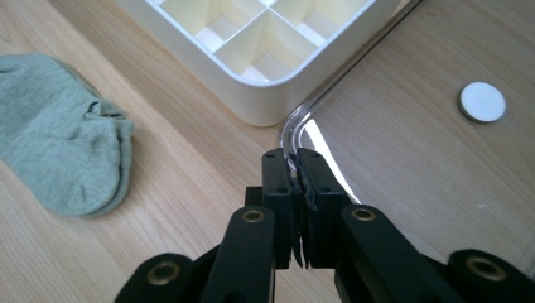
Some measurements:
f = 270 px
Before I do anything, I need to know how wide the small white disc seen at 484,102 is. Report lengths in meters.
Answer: My estimate is 0.038 m.
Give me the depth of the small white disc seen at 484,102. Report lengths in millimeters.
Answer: 220 mm or so.
